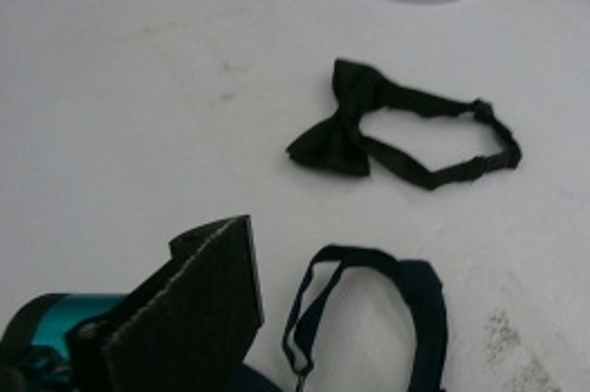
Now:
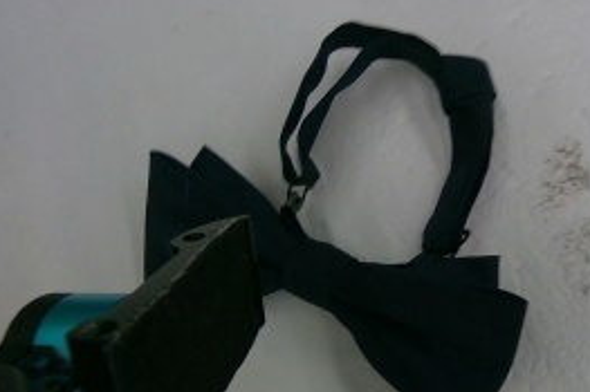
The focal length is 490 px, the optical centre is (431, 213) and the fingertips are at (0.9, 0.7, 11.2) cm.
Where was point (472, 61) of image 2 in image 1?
[420, 263]
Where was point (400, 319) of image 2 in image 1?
out of view
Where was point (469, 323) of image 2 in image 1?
out of view
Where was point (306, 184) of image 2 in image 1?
[308, 373]
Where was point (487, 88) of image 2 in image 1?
[435, 280]
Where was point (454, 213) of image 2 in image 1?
[431, 377]
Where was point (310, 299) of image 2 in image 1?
out of view
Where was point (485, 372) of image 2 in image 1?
out of view
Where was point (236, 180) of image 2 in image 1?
[252, 376]
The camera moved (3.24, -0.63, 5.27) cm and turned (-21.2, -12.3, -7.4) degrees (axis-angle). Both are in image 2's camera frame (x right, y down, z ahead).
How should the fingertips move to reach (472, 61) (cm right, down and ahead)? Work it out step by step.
In image 1: (420, 263)
Lens distortion: small
Corrected for the turn = (420, 263) rotated by (21.2, 12.3, 7.4) degrees = (534, 83)
Parallax in x = 534 − 472 = 62 px
Pixels from centre = 534 − 431 = 103 px
Depth = (focal length × move right − pixels from centre × move ahead) / parallax = (490 × 3.24 − 103 × 5.27) / 62 = (1587.6 − 542.81) / 62 = 1044.79 / 62 = 16.9 cm
Right of the camera = (x − centre x) × depth / focal length = (472 − 431) × 16.9 / 490 = 1.4 cm
Down from the camera = (y − centre y) × depth / focal length = (61 − 213) × 16.9 / 490 = -5.2 cm
Offset = (right, down, depth) − fingertips = (1.4, -5.2, 16.9) − (0.9, 0.7, 11.2) = (0.5, -5.9, 5.7) cm
Between the fingers? no
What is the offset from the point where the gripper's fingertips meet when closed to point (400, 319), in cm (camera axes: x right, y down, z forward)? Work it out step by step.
In image 1: out of view, so can't triangulate
Depth ≈ 13.6 cm
Right of the camera = (x − centre x) × depth / focal length = (400 − 431) × 13.6 / 490 = -0.9 cm
Down from the camera = (y − centre y) × depth / focal length = (319 − 213) × 13.6 / 490 = 2.9 cm
Offset = (right, down, depth) − fingertips = (-0.9, 2.9, 13.6) − (0.9, 0.7, 11.2) = (-1.8, 2.2, 2.4) cm
Between the fingers? no
